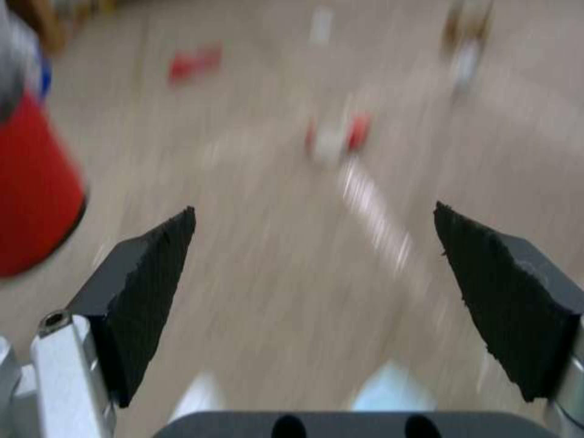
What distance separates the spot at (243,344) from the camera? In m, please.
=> 0.471 metres.
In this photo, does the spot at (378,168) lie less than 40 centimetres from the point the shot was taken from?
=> No.
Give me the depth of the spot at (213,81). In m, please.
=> 1.048 metres.
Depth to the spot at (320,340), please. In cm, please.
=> 45.9 centimetres.
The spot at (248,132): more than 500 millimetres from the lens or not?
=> Yes.
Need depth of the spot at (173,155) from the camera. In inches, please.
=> 31.8 inches.
